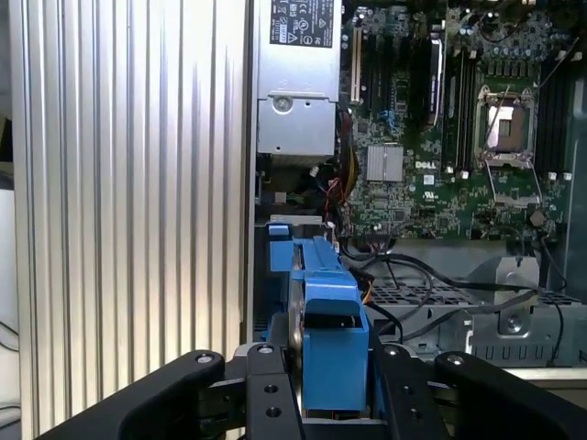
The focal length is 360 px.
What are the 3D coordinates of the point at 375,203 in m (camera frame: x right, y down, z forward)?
(0.101, -0.026, 0.452)

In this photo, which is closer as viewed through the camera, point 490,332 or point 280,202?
point 280,202

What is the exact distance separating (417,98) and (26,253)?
1.708 feet

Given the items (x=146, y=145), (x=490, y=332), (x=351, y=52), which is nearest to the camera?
(x=490, y=332)

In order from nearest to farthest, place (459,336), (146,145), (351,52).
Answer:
(459,336) < (351,52) < (146,145)

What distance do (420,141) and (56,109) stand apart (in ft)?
1.485

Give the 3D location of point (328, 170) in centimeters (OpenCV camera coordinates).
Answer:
(4.1, -6.4, 43.3)

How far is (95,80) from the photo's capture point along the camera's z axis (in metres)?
0.443

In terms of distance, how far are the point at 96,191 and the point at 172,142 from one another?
0.116 meters

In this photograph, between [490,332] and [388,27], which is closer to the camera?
[490,332]

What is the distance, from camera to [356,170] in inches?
15.11

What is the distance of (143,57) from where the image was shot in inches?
17.42

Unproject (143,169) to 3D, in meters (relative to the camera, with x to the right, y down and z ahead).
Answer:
(-0.191, -0.070, 0.457)

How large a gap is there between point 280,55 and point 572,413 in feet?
0.928

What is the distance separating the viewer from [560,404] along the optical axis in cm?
8.9

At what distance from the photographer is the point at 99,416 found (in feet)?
0.269

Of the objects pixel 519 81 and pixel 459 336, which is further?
pixel 519 81

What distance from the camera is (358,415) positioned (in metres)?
0.118

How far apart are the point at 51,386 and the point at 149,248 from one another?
0.740ft

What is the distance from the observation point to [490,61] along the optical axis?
44.6 cm

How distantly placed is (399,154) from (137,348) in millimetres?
420

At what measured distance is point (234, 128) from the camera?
1.505 feet

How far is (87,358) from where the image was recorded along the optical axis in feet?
1.543
